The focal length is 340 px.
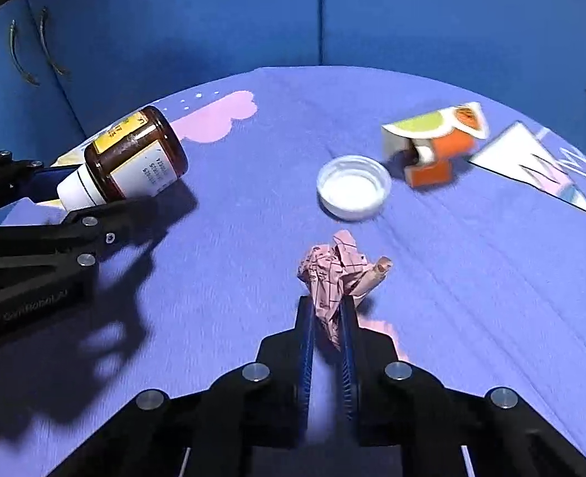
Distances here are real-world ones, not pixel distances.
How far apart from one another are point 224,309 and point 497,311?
140mm

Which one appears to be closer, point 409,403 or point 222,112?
point 409,403

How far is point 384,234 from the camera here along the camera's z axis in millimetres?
184

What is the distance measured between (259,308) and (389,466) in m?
0.096

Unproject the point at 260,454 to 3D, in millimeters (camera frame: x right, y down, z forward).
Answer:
(-16, 93, 126)

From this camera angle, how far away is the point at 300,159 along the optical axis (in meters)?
0.219

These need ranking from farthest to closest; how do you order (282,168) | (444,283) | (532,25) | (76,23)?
(76,23) → (532,25) → (282,168) → (444,283)

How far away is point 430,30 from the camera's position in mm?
281

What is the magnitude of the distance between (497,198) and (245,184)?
0.534ft

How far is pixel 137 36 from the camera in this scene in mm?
313

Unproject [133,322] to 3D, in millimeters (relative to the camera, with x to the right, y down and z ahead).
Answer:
(-84, 44, 162)

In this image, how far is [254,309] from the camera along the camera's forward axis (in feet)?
0.540

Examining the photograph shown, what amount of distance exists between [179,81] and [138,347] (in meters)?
0.327

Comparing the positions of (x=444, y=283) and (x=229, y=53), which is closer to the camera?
(x=444, y=283)

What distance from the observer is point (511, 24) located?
248 millimetres

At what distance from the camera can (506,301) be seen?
0.156 meters

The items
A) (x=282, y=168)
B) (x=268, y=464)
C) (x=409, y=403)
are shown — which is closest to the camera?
(x=409, y=403)

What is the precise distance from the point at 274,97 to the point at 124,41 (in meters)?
0.227

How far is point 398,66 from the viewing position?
32.4cm

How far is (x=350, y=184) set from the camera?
18.9cm

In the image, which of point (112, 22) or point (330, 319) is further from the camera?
point (112, 22)

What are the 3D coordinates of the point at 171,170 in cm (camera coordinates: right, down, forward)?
(-6.2, -3.4, 16.5)

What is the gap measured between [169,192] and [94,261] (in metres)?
0.111
